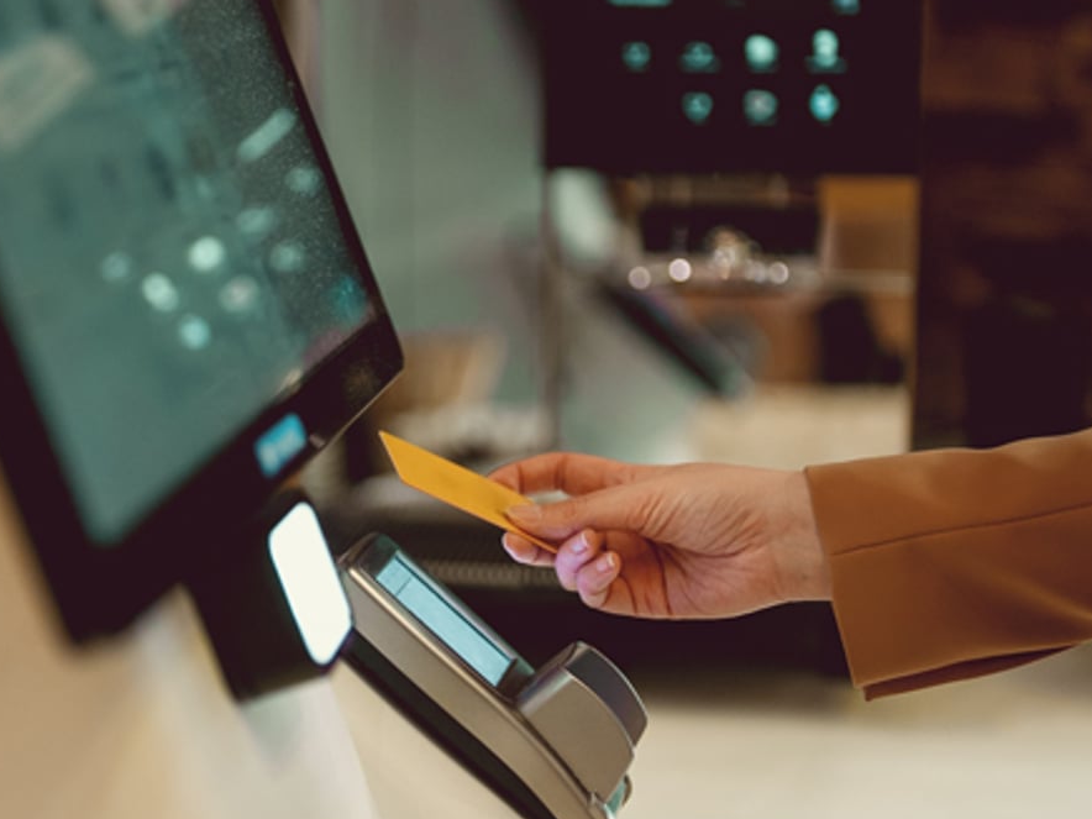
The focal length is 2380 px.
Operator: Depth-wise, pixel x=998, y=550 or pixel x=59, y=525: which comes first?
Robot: Pixel x=59, y=525 sits closer.
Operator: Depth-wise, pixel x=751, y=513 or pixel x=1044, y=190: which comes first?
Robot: Pixel x=751, y=513 sits closer.
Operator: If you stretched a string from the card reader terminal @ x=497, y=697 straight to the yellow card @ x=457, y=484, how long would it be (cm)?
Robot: approx 9.7 centimeters
